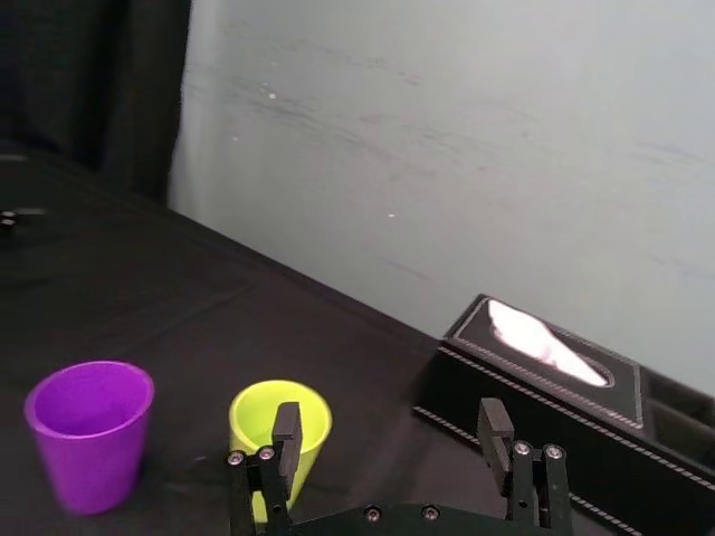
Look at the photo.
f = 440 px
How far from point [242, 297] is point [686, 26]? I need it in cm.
65.2
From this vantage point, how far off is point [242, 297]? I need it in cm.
54.5
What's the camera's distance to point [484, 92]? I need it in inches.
27.0
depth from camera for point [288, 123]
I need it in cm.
87.8
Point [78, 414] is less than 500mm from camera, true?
Yes.
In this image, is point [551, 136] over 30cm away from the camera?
Yes.
